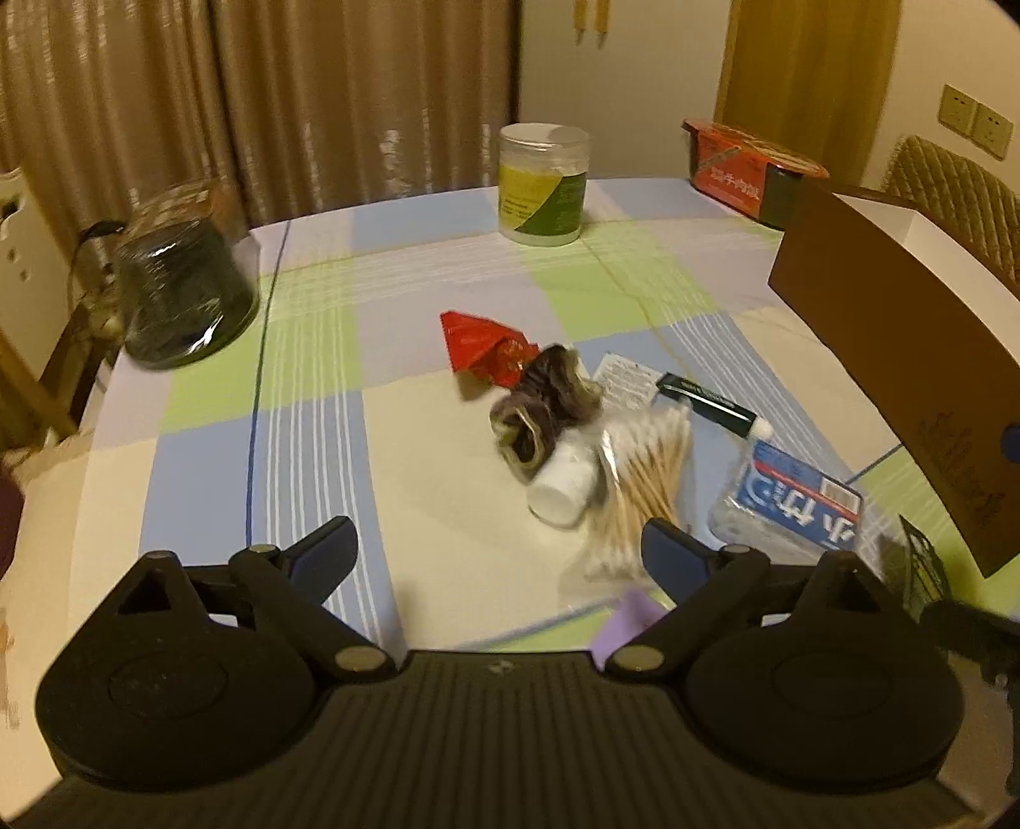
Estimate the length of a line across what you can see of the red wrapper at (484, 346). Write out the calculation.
Actual span ≈ 3.4 cm
Edge pixels: (476, 375), (493, 321)
Apparent span = √((493 − 476)² + (375 − 321)²) = 57 px
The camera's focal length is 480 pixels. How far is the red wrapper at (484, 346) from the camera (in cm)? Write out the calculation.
Distance = focal length × actual span ÷ apparent span = 480 × 3.4 ÷ 57 = 28.6 cm
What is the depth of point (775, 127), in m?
0.582
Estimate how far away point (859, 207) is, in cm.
34.3
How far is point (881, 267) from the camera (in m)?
0.257
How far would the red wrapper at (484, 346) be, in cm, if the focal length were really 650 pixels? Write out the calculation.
Distance = focal length × actual span ÷ apparent span = 650 × 3.4 ÷ 57 = 38.8 cm
